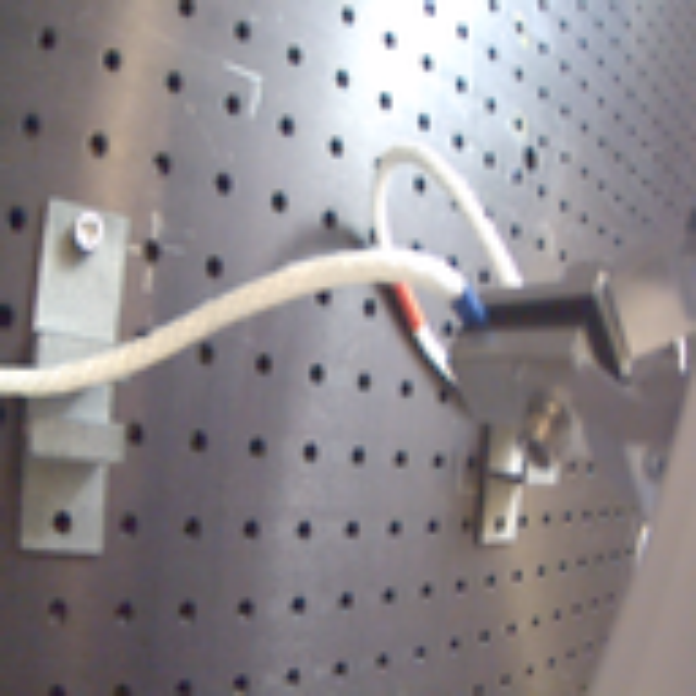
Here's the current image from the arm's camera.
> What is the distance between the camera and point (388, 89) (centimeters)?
25.3 cm
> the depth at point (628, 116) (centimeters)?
39.6 cm
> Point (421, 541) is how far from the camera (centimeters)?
26.6 cm
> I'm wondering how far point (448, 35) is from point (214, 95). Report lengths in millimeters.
135 mm
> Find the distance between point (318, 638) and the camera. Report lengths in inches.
9.1 in
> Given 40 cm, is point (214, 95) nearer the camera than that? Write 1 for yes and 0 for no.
1
